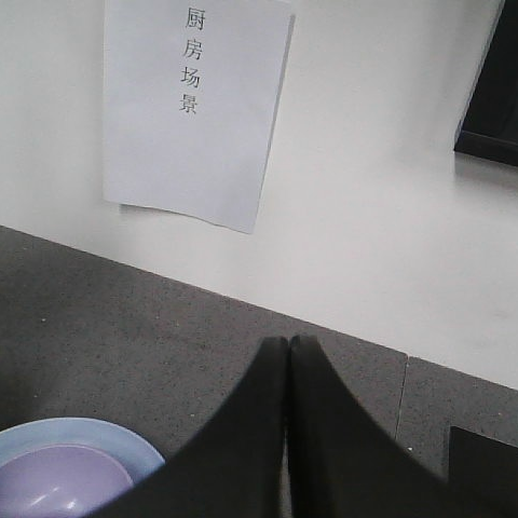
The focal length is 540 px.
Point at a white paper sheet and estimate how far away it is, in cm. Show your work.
Position in the image: (194, 65)
Opposite edges: (104, 114), (273, 116)
Span in pixels = √((273 − 104)² + (116 − 114)²) = 169 px
True span ≈ 21.2 cm
Depth = focal length × true span / span in pixels = 540 × 21.2 / 169 = 67.7 cm
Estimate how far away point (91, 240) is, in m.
0.803
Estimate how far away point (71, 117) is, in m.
0.711
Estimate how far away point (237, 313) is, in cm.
75.2
